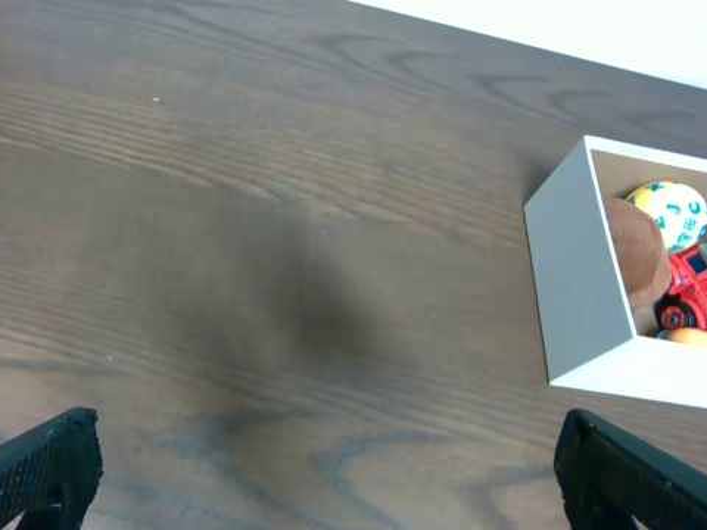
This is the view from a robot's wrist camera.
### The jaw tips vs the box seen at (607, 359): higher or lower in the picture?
In the picture, the jaw tips appear lower than the box seen at (607, 359).

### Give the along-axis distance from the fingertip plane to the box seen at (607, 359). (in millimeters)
Looks like 206 mm.

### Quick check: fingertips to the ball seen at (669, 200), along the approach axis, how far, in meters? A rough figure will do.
About 0.31 m, forward only.

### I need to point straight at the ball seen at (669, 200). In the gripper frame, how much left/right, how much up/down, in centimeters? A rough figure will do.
Shift 29 cm right and 5 cm down.

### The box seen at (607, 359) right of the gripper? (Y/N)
Y

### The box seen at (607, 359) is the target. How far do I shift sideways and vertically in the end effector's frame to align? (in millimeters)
It's 203 mm right and 138 mm down in the gripper's frame.

